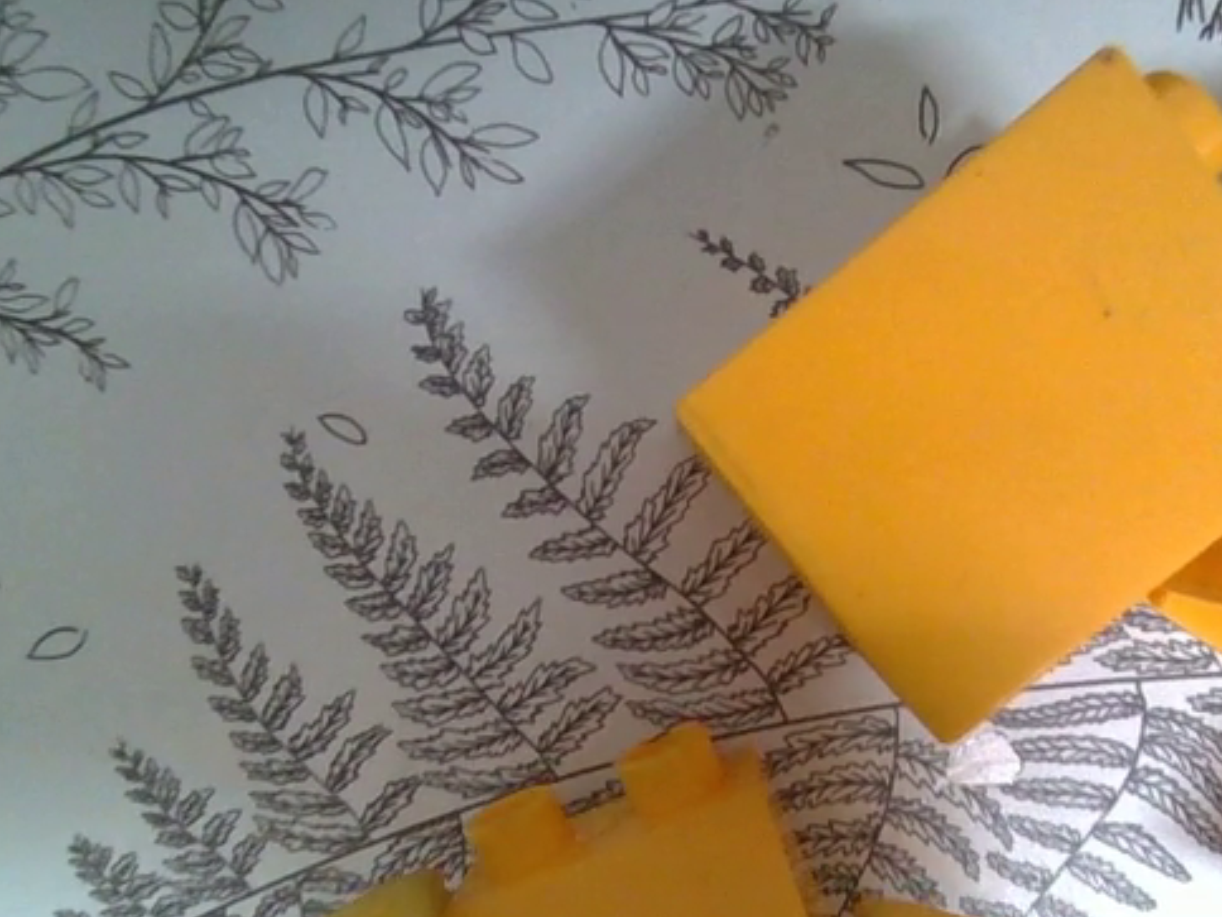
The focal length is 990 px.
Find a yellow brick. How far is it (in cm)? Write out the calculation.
Location: (1069, 367)
Opposite edges: (906, 213), (1185, 562)
Apparent size = √((1185 − 906)² + (562 − 213)²) = 447 px
Actual size ≈ 3.1 cm
Distance = focal length × actual size / apparent size = 990 × 3.1 / 447 = 6.9 cm
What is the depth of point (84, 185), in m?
0.10
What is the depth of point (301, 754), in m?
0.10
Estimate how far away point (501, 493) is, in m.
0.10
